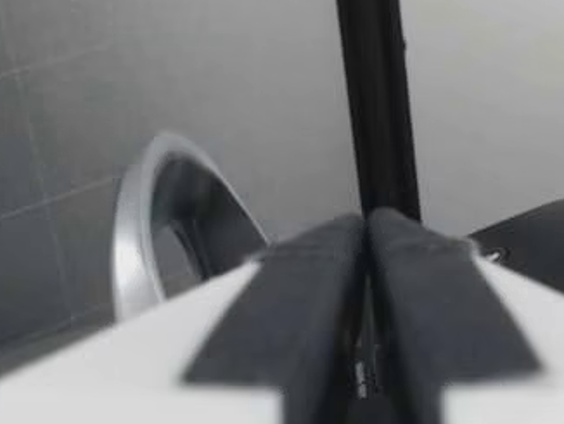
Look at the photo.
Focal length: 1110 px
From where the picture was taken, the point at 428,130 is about 472 mm away.
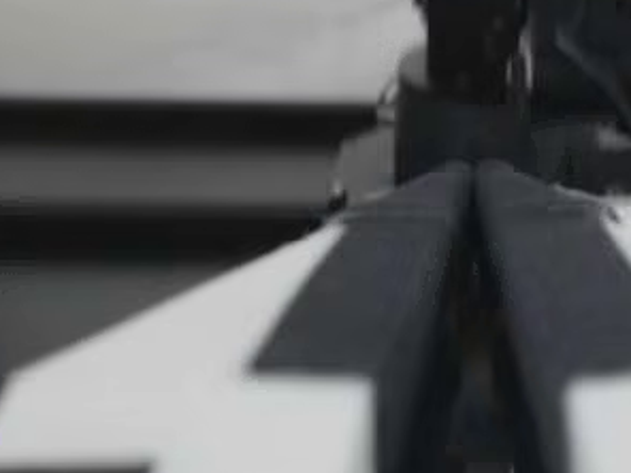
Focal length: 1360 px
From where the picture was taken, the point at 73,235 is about 761 mm away.
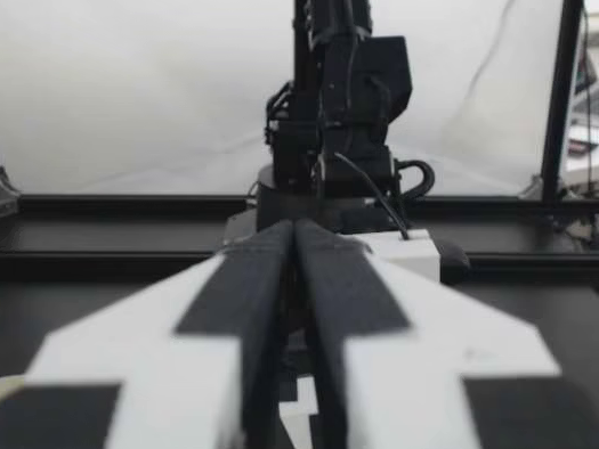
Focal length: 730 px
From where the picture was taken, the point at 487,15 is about 838 mm away.
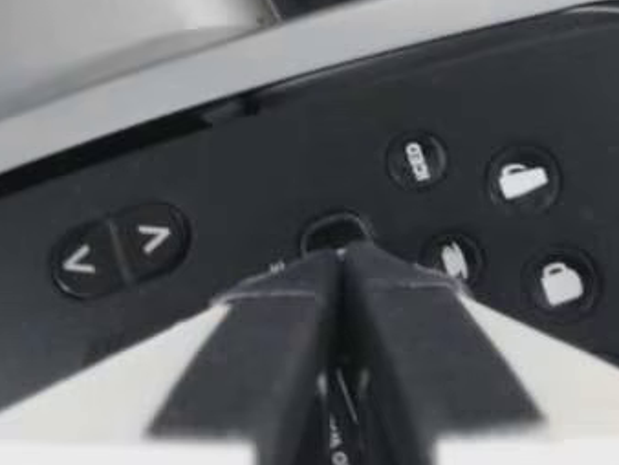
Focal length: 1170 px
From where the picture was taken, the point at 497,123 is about 164 mm away.
